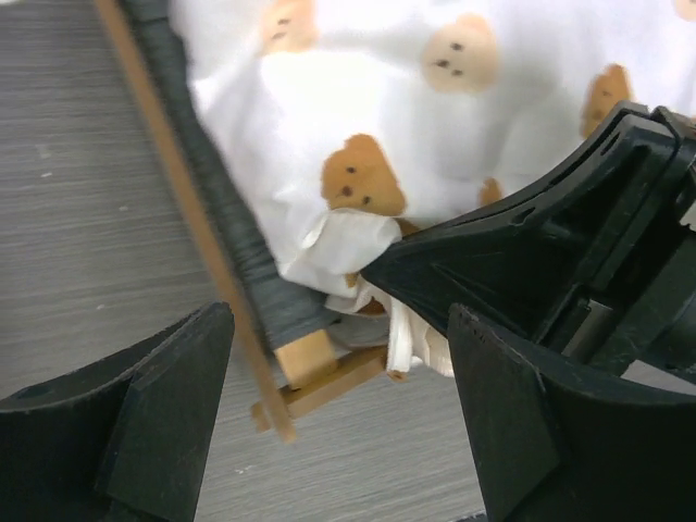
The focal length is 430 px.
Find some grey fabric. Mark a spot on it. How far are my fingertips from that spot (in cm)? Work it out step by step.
Where the fingertips would meet: at (339, 315), depth: about 14.9 cm
Grey fabric: at (288, 310), depth: about 25.0 cm
Forward = object depth - fingertip depth = 25.0 - 14.9 = 10.1 cm
Right of the fingertips: about -3.2 cm
Down from the fingertips: about 0.9 cm
Distance = sqrt(forward^2 + right^2 + down^2) = sqrt(10.1^2 + (-3.2)^2 + 0.9^2) = 10.6 cm
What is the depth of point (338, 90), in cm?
18.0
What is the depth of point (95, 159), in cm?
31.1
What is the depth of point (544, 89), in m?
0.201
